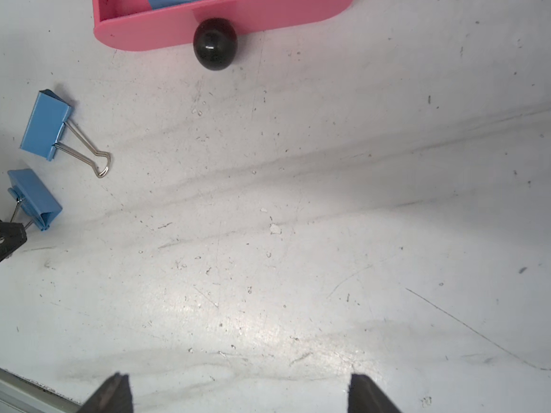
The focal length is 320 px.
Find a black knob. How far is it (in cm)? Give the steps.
Position in the image: (214, 36)
Edges: (193, 45), (236, 42)
Apparent size = √((236 − 193)² + (45 − 42)²) = 43 px
True size ≈ 2.9 cm
Depth = focal length × true size ÷ apparent size = 320 × 2.9 ÷ 43 = 21.6 cm
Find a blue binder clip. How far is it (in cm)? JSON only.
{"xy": [50, 117], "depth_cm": 26.6}
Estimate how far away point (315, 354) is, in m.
0.228
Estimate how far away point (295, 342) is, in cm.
23.2
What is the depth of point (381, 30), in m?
0.212
